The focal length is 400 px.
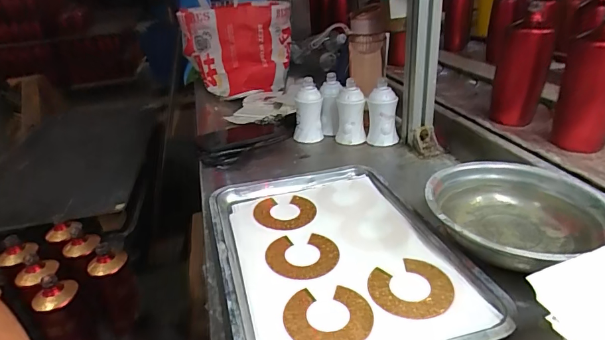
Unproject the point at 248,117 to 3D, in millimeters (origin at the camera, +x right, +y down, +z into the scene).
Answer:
(-124, -119, 918)

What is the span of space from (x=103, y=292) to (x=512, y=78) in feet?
2.971

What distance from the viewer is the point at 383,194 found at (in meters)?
0.582

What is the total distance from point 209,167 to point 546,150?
56.6 cm

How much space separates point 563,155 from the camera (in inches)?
24.74

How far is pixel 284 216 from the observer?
547mm

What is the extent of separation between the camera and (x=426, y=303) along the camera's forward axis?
394mm

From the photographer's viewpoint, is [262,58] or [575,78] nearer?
[575,78]

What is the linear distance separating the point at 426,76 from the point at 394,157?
147mm

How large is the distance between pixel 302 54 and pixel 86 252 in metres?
0.909

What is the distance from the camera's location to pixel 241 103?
3.360 feet

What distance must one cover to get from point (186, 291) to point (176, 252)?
0.533ft

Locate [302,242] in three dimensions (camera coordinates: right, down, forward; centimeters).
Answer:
(0.0, 8.9, 49.4)

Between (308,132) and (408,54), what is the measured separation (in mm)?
243

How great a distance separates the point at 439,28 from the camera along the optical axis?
0.640 metres

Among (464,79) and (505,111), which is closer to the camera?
(505,111)

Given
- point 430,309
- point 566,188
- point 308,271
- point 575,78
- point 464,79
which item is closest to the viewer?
point 430,309

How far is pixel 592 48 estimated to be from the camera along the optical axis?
599mm

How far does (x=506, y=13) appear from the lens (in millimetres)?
1142

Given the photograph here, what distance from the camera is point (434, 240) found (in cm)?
48.8

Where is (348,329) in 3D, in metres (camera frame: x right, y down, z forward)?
(0.043, 0.147, 0.371)

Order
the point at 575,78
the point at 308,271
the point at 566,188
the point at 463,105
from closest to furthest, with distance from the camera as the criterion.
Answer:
the point at 308,271 < the point at 566,188 < the point at 575,78 < the point at 463,105

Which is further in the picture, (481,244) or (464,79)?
(464,79)
